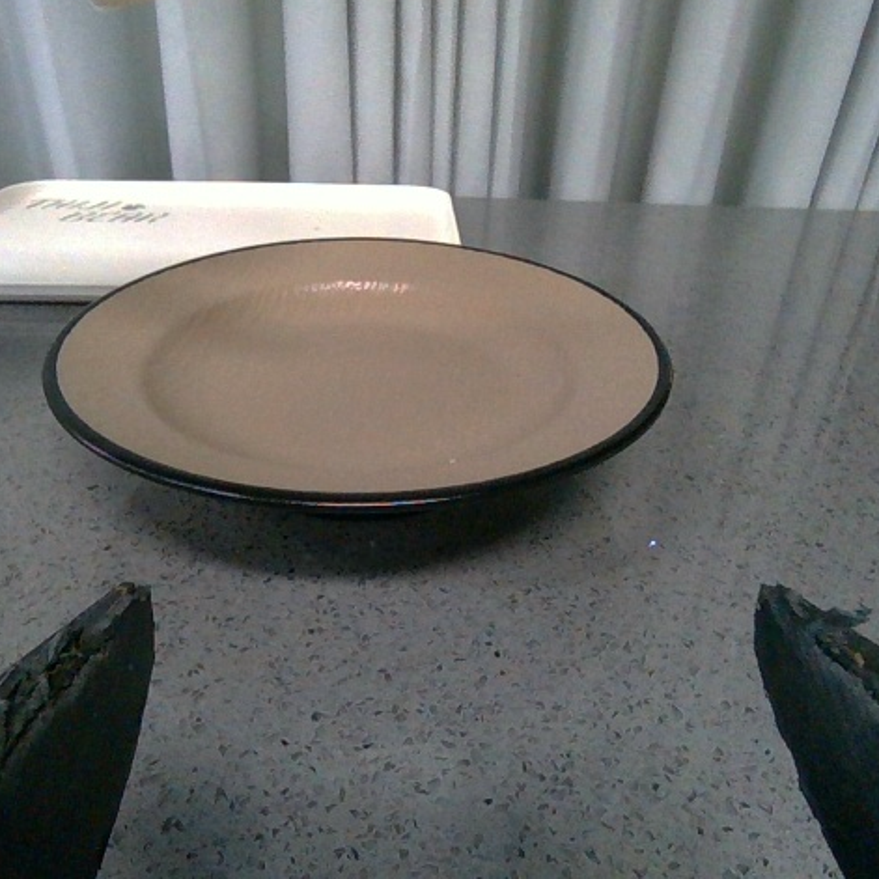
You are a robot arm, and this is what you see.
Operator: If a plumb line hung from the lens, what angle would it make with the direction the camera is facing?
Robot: 59 degrees.
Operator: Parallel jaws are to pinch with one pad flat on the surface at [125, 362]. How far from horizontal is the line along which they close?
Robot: 63 degrees.
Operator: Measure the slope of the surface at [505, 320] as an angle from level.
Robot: 35 degrees.
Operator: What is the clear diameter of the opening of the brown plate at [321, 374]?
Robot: 20.2cm.
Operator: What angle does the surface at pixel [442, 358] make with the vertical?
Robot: 79 degrees.
